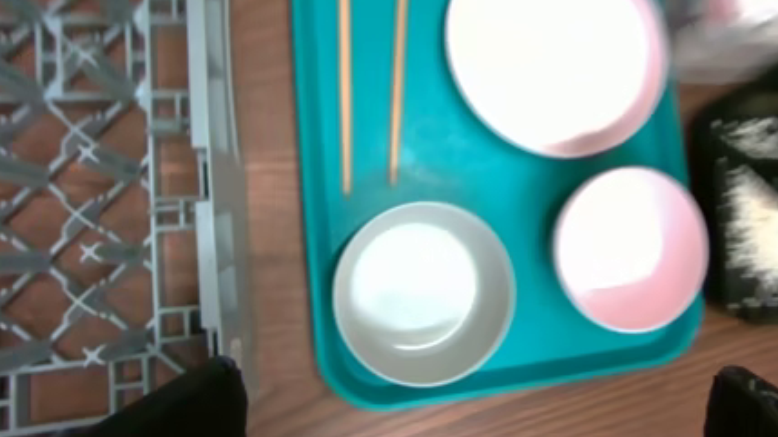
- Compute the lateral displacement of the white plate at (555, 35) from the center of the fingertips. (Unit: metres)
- Right: 0.063 m.
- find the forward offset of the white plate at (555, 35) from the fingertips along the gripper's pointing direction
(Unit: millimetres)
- 417 mm.
